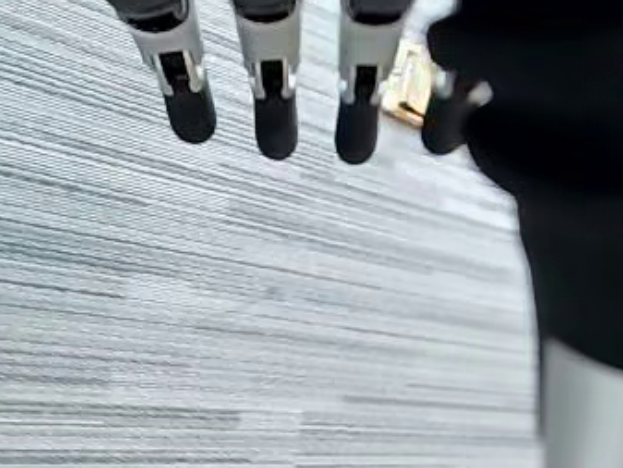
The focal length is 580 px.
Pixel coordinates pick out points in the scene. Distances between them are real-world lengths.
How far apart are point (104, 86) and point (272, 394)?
40.8 centimetres

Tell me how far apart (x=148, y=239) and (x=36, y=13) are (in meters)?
0.250

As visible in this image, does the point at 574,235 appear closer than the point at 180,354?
Yes

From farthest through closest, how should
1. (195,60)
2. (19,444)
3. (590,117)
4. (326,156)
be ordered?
(326,156) → (19,444) → (195,60) → (590,117)

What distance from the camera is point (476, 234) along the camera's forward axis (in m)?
0.899

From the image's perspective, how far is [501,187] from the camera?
0.214ft

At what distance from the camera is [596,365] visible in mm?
61

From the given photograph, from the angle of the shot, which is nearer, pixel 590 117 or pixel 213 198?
pixel 590 117

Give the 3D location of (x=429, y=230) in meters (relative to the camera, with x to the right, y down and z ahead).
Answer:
(0.177, -0.006, 0.854)

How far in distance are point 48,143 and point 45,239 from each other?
0.098 metres

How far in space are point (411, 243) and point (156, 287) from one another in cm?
36.5

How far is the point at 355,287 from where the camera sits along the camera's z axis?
2.600ft

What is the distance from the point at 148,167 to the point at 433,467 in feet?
1.953

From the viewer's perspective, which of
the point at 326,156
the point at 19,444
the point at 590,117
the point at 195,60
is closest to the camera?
the point at 590,117

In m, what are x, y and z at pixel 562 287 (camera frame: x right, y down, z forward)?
(0.027, 0.006, 0.061)

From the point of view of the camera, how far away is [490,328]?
0.917 metres

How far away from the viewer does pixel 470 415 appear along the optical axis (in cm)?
89.6

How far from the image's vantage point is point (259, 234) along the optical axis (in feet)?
2.376

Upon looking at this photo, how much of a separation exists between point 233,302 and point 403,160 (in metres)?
0.320

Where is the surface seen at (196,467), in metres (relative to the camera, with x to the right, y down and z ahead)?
(-0.133, 0.272, 0.685)

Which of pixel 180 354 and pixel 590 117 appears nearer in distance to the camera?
pixel 590 117

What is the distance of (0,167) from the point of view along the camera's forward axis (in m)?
0.597

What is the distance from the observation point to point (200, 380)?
2.257 ft
